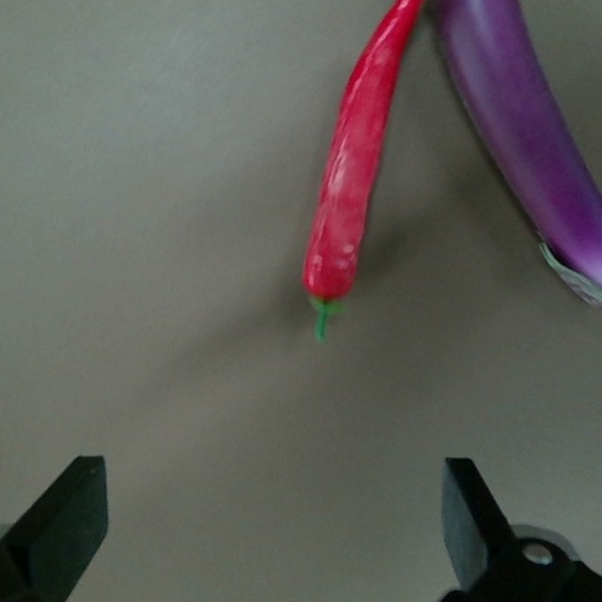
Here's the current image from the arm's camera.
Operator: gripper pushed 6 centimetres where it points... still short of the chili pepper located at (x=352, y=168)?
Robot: Yes.
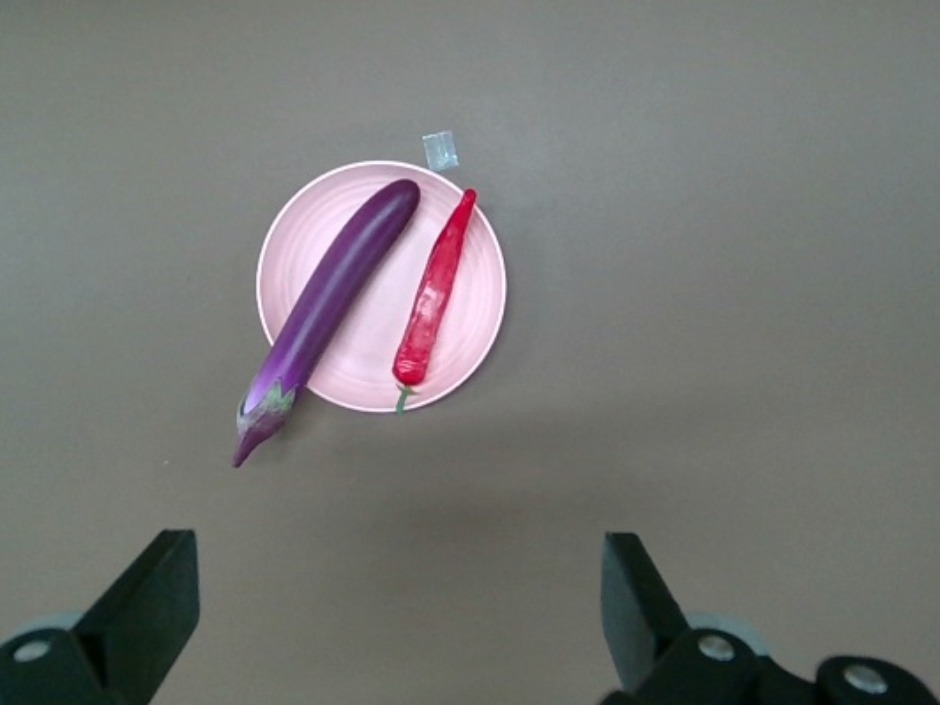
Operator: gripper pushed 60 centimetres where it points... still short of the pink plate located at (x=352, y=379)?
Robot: No.
